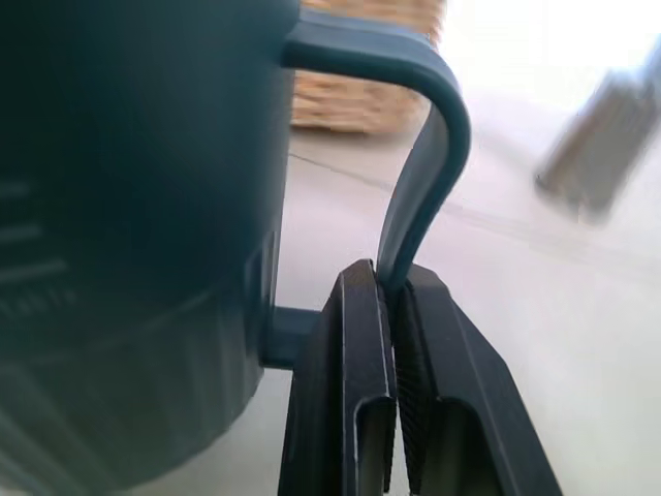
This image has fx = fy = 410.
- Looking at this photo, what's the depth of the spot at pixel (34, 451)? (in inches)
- 2.8 inches.
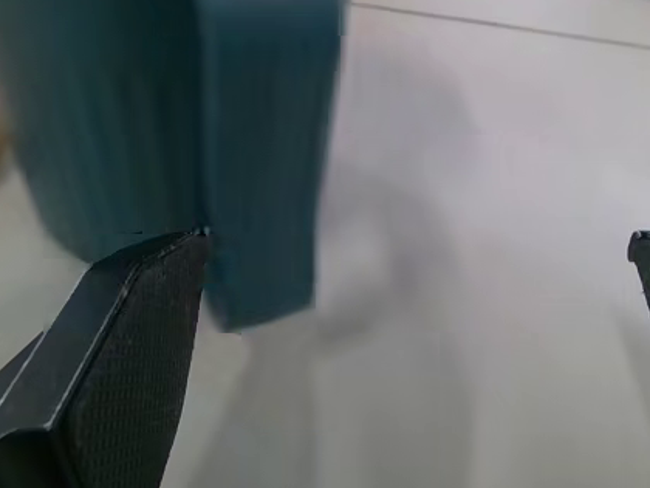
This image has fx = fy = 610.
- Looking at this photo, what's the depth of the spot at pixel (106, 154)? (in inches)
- 4.3 inches.
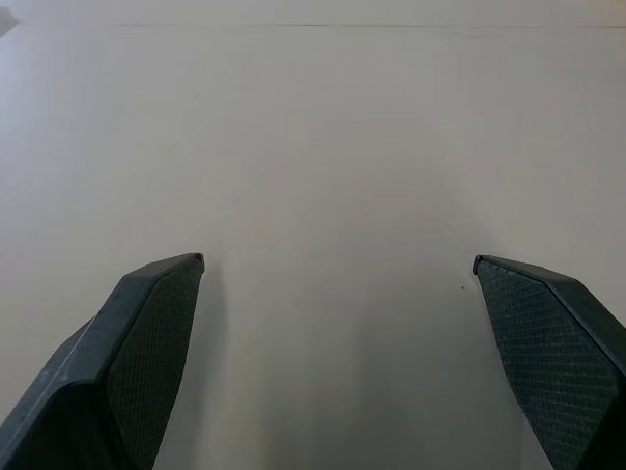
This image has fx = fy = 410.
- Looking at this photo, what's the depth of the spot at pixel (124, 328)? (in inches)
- 2.4 inches.
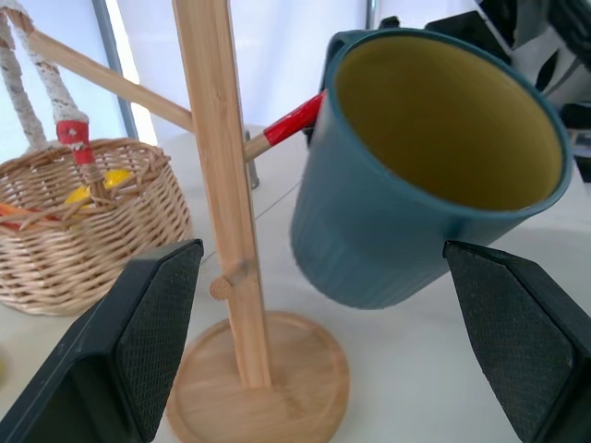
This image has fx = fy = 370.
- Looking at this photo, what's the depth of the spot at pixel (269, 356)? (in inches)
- 9.2 inches.
